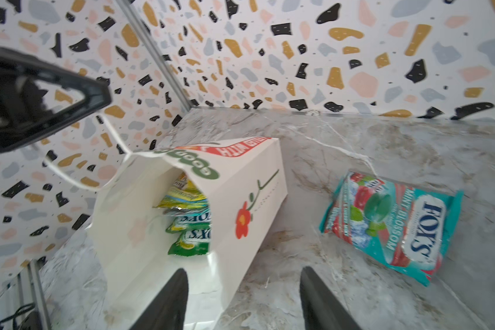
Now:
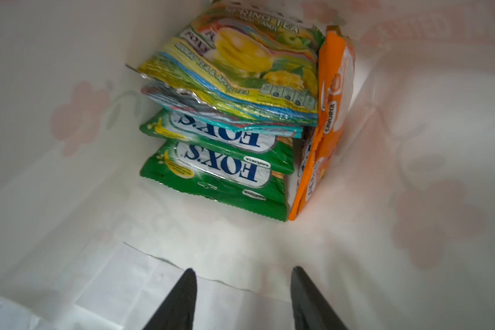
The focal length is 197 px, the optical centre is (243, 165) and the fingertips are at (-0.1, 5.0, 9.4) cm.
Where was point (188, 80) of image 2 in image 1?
[175, 201]
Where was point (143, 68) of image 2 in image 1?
[159, 204]
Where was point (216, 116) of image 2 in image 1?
[192, 211]
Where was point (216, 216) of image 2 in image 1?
[206, 264]
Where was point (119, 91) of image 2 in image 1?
[151, 217]
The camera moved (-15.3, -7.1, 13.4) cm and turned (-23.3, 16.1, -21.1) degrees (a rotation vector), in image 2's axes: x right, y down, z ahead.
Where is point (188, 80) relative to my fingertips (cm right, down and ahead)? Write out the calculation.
In image 1: (175, 201)
Lens distortion: small
Without the rotation = (175, 201) rotated by (23.3, -16.1, 21.1) degrees = (106, 75)
Disparity in x = 106 - 188 = -82 px
Pixels from centre = 106 - 243 = -137 px
Depth = (focal length * move right - pixels from centre * move ahead) / disparity = (197 * (-15.3) - (-137) * 13.4) / (-82) = (-3014.1 - (-1835.8)) / (-82) = -1178.3 / (-82) = 14.4 cm
Right of the camera ~ -4.0 cm
Down from the camera ~ -5.8 cm
From the fingertips = (right, down, depth) - fingertips = (-4.0, -5.8, 14.4) - (-0.1, 5.0, 9.4) = (-3.9, -10.8, 5.0) cm
Is that point where the fingertips would close? no
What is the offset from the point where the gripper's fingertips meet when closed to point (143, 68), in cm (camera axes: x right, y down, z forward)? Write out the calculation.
In image 1: (159, 204)
Lens distortion: small
Without the rotation = (159, 204) rotated by (23.3, -16.1, 21.1) degrees = (83, 70)
Disparity in x = 83 - 143 = -60 px
Pixels from centre = 83 - 243 = -160 px
Depth = (focal length * move right - pixels from centre * move ahead) / disparity = (197 * (-15.3) - (-160) * 13.4) / (-60) = (-3014.1 - (-2144)) / (-60) = -870.1 / (-60) = 14.5 cm
Right of the camera ~ -7.4 cm
Down from the camera ~ -6.7 cm
From the fingertips = (right, down, depth) - fingertips = (-7.4, -6.7, 14.5) - (-0.1, 5.0, 9.4) = (-7.3, -11.7, 5.1) cm
Is that point where the fingertips would close? no
